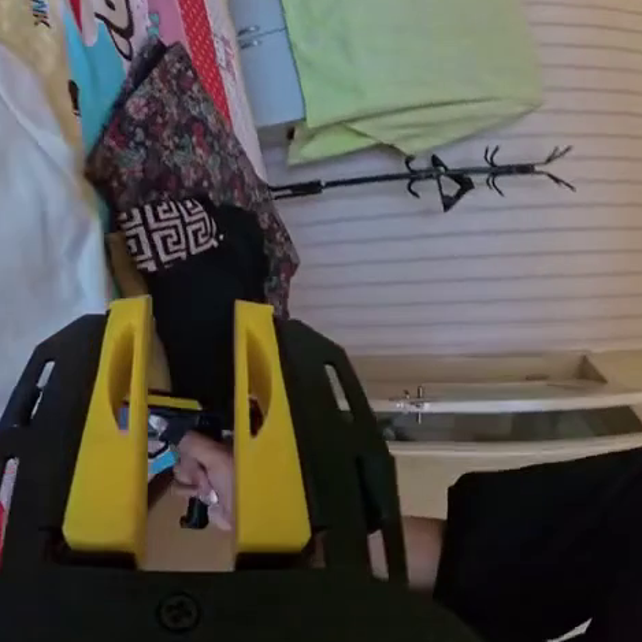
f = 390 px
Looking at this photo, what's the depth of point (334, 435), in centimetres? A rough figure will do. around 9 cm
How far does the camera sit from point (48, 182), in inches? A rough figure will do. around 10 in
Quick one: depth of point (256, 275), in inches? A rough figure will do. around 20 in
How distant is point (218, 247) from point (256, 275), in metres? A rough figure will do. around 0.09 m
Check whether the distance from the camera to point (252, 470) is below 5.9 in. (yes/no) yes
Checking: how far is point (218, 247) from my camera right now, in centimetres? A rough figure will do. around 43 cm
